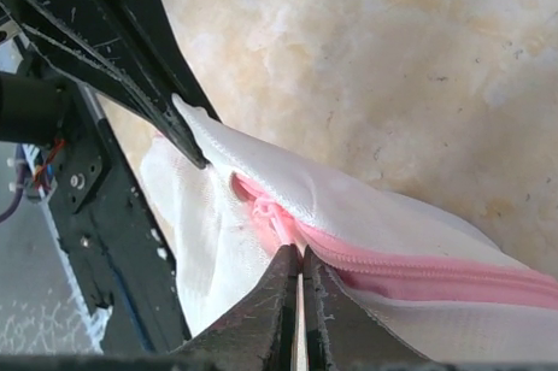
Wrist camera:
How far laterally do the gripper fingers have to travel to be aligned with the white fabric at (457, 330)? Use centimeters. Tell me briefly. 4.1 cm right, approximately.
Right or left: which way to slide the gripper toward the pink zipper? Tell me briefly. Looks like right.
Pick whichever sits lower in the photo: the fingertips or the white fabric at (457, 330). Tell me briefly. The white fabric at (457, 330) is lower in the photo.
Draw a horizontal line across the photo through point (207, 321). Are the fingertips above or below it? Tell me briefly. In the photo, the fingertips are above point (207, 321).
